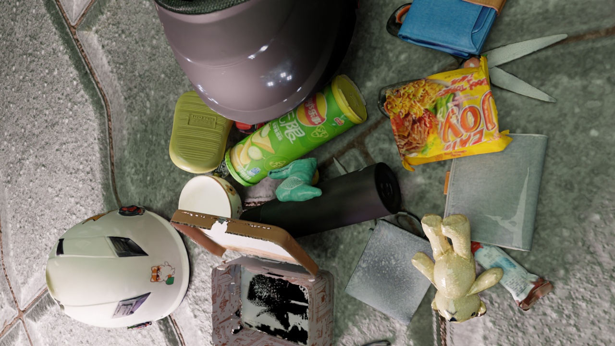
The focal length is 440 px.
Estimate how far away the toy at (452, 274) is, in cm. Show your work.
Edge pixels: (457, 214), (457, 322)
True size across the view: about 12.5 cm
Apparent size = 322 - 214 = 108 px
Distance = focal length * true size / apparent size = 440 * 12.5 / 108 = 50.9 cm
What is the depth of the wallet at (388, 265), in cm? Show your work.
Edge pixels: (413, 234), (377, 310)
True size across the view: about 11.0 cm
Apparent size = sqrt((413 - 377)^2 + (310 - 234)^2) = 84 px
Distance = focal length * true size / apparent size = 440 * 11.0 / 84 = 57.6 cm
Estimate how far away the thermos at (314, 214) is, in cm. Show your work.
Edge pixels: (240, 219), (395, 175)
True size across the view: about 22.3 cm
Apparent size = sqrt((395 - 240)^2 + (219 - 175)^2) = 161 px
Distance = focal length * true size / apparent size = 440 * 22.3 / 161 = 60.9 cm
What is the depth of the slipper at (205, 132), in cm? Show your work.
Edge pixels: (197, 93), (177, 167)
True size across the view: about 11.6 cm
Apparent size = sqrt((197 - 177)^2 + (167 - 93)^2) = 77 px
Distance = focal length * true size / apparent size = 440 * 11.6 / 77 = 66.3 cm
